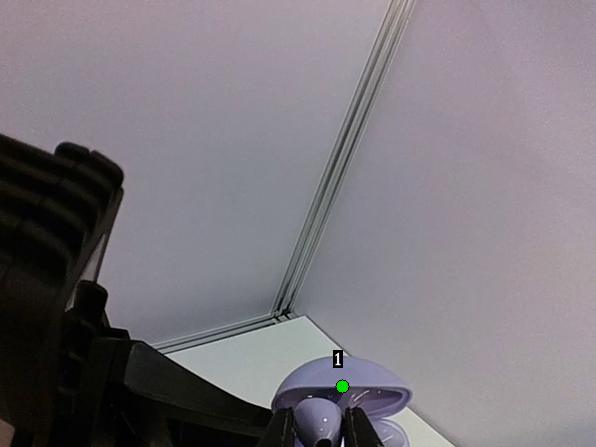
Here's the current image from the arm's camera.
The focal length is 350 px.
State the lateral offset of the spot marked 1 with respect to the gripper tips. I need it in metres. right by 0.008m
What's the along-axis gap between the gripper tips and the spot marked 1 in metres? 0.010m
